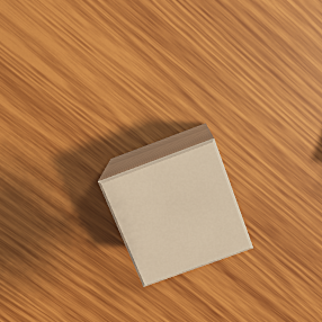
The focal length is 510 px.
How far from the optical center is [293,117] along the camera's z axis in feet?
0.73

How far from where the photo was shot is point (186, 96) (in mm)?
220

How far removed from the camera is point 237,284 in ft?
0.78

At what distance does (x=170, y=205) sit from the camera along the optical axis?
18.4 centimetres

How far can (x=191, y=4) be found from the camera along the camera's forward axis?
0.21 meters

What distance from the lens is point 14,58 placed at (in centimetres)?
21.9

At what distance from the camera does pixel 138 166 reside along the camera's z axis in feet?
0.60
